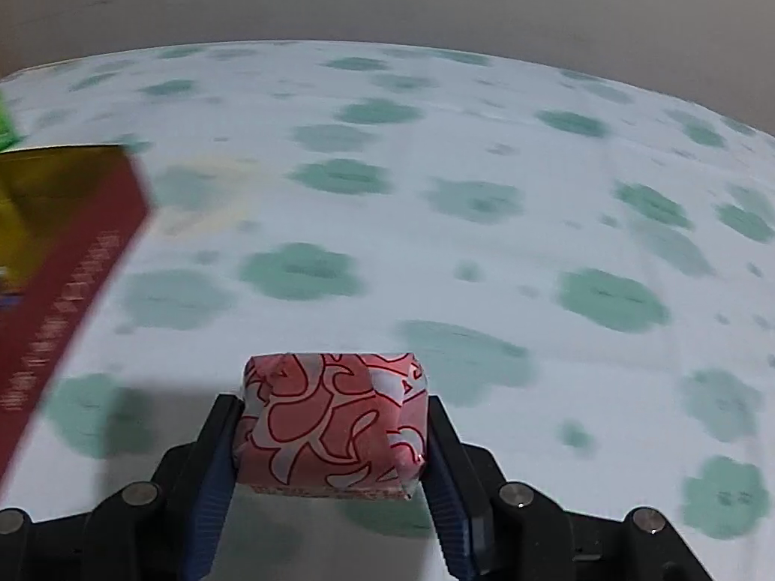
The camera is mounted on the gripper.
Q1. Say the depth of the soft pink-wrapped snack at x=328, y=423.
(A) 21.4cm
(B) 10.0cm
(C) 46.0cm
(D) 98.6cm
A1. B

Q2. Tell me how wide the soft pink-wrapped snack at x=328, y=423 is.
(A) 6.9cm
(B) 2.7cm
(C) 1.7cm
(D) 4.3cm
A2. D

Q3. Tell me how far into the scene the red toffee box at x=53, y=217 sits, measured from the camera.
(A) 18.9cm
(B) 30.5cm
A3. B

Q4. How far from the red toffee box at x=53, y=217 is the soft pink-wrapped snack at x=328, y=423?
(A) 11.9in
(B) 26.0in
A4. A

